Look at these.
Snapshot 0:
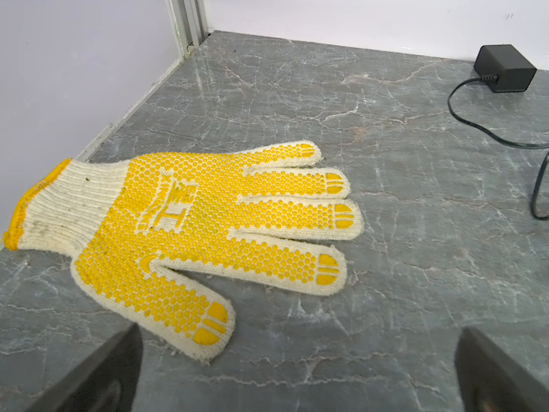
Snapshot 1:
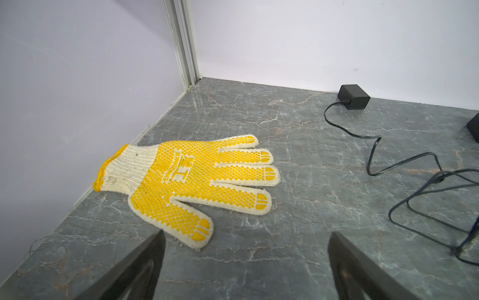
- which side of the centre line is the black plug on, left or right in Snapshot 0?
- right
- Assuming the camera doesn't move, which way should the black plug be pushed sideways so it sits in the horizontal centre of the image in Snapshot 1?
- left
